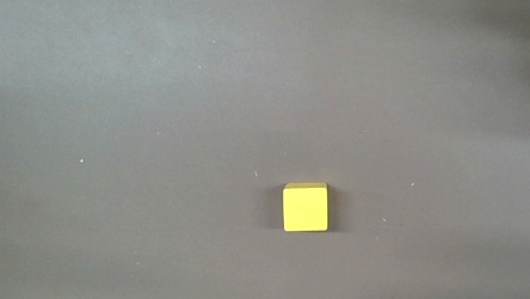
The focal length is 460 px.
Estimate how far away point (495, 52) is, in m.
0.533
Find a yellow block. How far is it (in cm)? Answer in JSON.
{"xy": [304, 199], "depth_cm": 52.3}
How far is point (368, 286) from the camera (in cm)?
58.6
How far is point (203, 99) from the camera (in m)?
0.557
